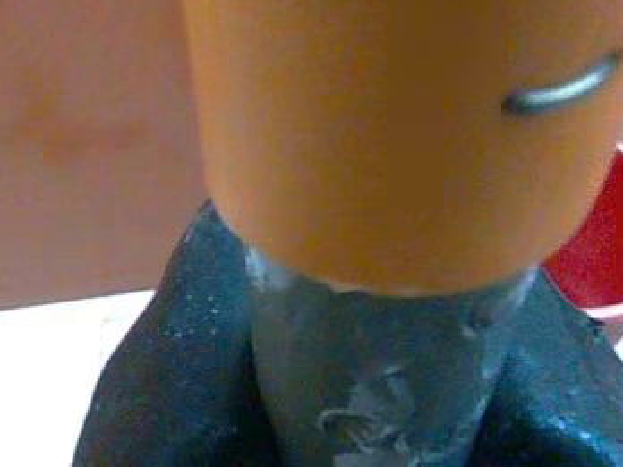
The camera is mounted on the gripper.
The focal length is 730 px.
Operator: Looking at this photo, what's the depth of the spot at (439,45)? Give it in mm.
Robot: 48 mm
Operator: In terms of distance to the camera, which is greater: the spot at (27,387) or the spot at (471,430)?
Robot: the spot at (27,387)
Operator: 100 mm — is the spot at (613,380) closer than that to the camera? True or false?
Robot: true
Operator: Compute the depth of the spot at (59,288) in camera coordinates. Give it in mm.
Robot: 974 mm
